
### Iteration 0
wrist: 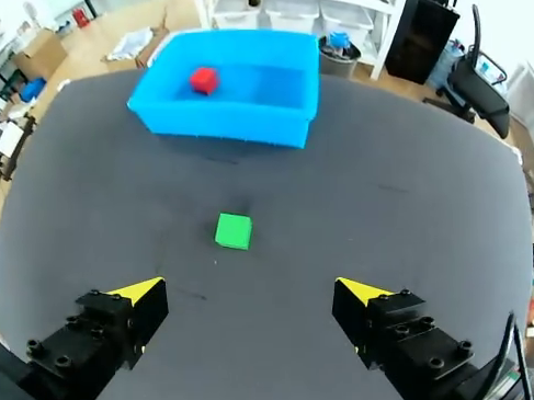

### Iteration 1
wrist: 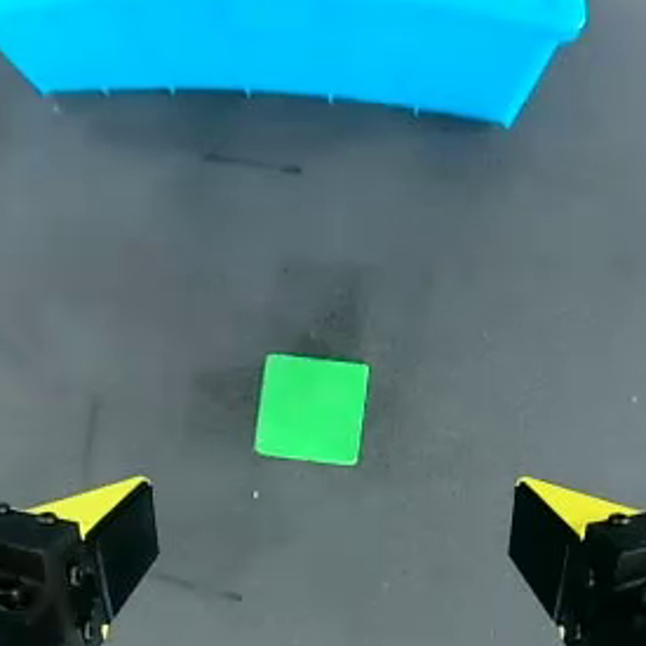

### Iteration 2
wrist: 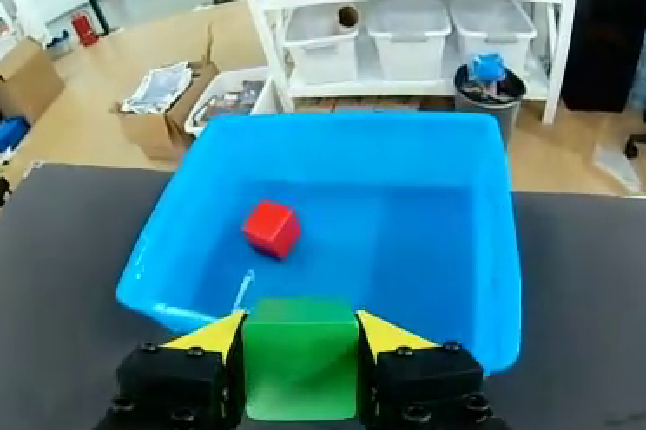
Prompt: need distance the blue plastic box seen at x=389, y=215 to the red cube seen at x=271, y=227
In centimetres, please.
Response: Approx. 8.9 cm.

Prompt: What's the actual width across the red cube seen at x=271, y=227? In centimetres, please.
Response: Approx. 3.8 cm.

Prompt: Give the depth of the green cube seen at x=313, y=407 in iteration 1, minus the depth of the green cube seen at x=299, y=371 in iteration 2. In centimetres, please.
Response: 3.8 cm.

